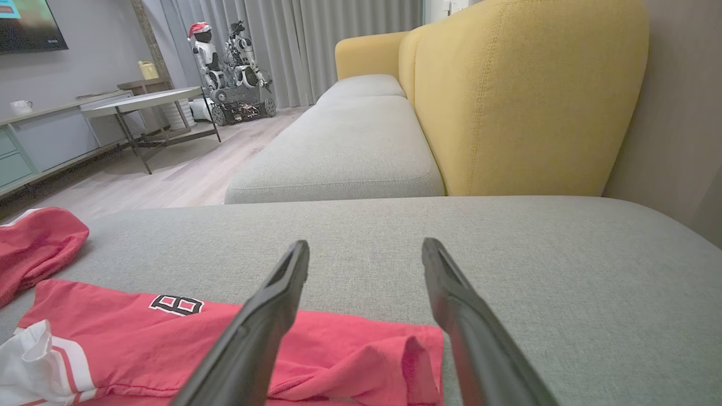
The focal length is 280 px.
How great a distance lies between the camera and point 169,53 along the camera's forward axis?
339.4 cm

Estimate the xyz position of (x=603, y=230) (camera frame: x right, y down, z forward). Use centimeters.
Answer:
(31.9, 3.6, 35.7)

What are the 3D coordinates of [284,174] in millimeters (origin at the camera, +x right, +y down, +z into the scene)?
(-193, -71, 714)

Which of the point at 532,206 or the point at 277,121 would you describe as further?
the point at 277,121

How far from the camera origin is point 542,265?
0.303m

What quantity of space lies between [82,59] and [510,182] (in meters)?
3.425

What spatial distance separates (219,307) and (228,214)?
0.858 ft

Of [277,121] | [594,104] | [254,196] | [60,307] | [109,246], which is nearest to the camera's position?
[60,307]

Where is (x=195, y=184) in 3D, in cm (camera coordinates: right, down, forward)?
(-99.4, -11.0, 168.8)

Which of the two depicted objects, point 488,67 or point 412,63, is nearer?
point 488,67

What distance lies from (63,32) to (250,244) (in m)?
3.235

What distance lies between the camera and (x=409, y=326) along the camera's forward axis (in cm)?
23.0

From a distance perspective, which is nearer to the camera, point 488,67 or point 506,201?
point 506,201

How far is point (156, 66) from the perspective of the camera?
9.587ft

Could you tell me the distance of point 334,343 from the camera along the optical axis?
0.212m

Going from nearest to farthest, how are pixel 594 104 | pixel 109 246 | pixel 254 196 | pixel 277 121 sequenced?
1. pixel 109 246
2. pixel 594 104
3. pixel 254 196
4. pixel 277 121

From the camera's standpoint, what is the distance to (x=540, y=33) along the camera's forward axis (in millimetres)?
461

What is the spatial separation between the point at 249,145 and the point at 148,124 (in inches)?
57.06

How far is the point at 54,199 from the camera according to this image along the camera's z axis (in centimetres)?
173.8

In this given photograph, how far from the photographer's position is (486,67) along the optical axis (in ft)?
1.665

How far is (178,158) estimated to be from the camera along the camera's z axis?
221.5 centimetres

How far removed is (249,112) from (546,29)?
128.87 inches

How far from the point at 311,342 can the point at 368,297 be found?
0.084 m
